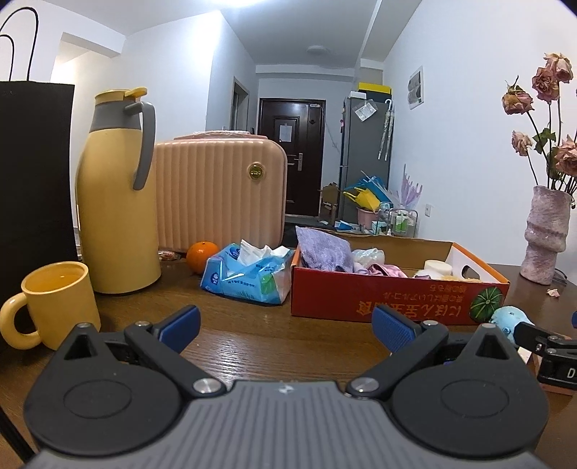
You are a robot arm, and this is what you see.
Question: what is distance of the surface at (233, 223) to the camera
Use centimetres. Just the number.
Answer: 49.7

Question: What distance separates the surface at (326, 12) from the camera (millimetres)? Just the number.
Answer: 2150

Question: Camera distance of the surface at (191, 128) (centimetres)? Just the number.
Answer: 248.8

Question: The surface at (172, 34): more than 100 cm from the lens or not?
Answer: yes

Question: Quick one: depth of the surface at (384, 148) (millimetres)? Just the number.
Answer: 2812

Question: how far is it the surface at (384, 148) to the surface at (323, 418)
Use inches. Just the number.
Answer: 124.8

